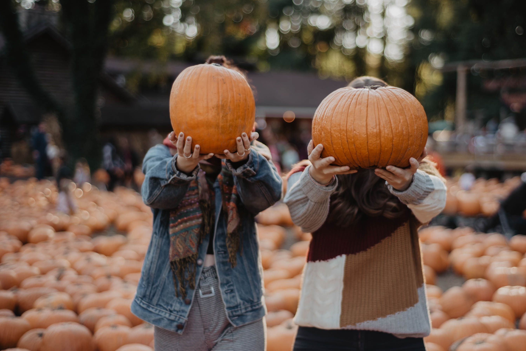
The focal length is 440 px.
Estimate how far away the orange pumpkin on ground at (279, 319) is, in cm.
358.4
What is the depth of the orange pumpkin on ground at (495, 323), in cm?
345.9
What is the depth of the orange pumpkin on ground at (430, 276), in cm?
481.6
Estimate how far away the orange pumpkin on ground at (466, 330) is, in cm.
338.1
